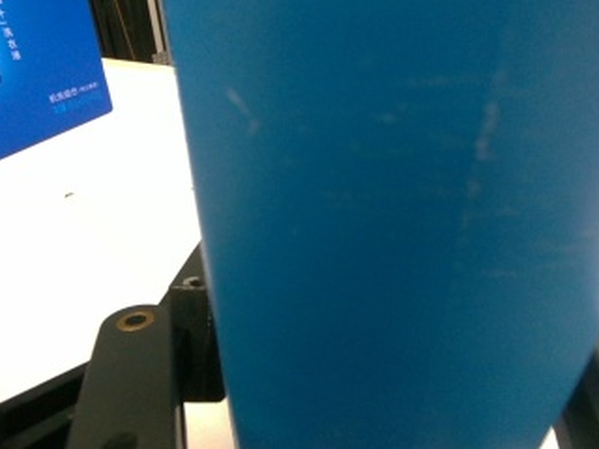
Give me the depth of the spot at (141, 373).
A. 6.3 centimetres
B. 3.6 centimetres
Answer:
A.
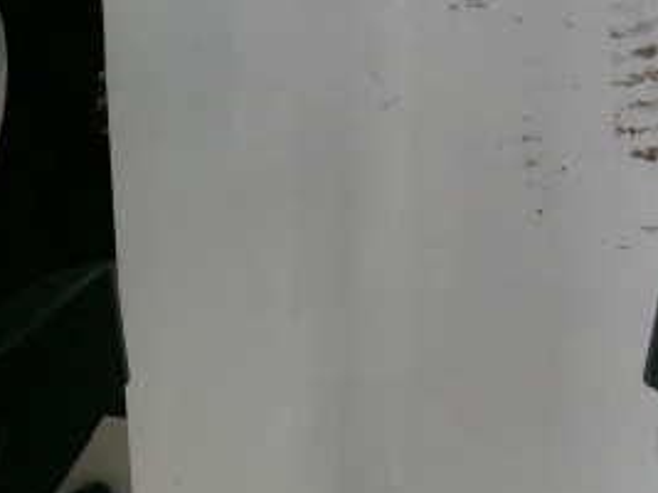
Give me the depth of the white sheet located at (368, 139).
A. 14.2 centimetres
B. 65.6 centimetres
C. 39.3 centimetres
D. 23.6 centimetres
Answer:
D.
